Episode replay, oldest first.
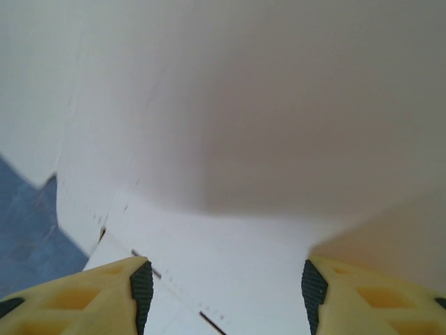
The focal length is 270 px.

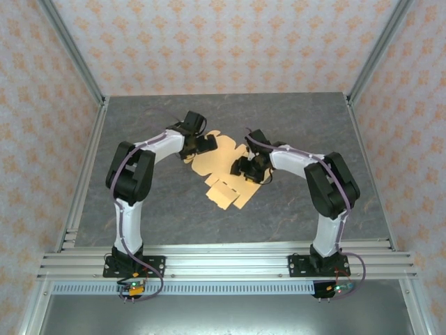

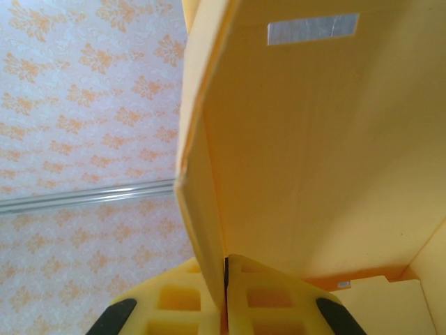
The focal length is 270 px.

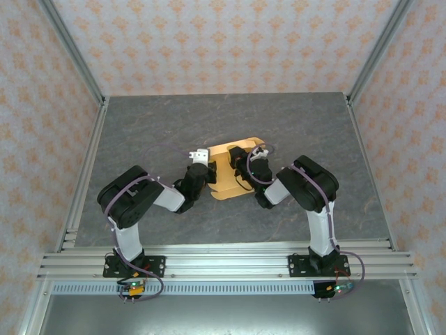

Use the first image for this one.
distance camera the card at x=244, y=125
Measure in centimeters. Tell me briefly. It's roughly 8.8cm from the lens.
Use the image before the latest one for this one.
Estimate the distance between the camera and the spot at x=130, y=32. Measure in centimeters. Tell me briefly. 41.4cm from the camera.
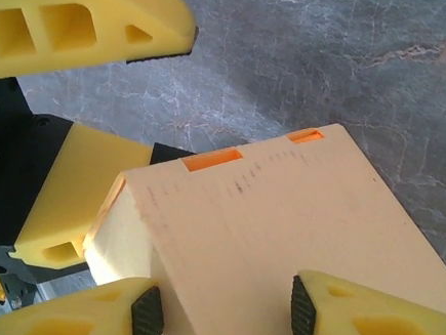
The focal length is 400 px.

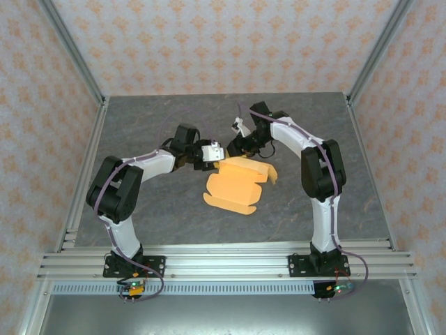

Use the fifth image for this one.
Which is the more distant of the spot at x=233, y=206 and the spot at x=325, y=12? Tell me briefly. The spot at x=325, y=12 is the more distant one.
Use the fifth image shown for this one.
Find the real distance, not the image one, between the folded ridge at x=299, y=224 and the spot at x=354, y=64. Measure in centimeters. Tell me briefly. Estimated: 7.4cm.
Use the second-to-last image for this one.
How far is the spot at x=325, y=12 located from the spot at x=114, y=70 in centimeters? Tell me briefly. It's about 16.2cm.
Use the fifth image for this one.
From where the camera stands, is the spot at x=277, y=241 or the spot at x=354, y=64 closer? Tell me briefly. The spot at x=277, y=241.
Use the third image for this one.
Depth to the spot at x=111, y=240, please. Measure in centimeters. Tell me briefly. Roughly 73.9cm from the viewpoint.
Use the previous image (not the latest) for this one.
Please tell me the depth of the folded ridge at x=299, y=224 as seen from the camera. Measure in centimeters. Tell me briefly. The depth is 11.6cm.
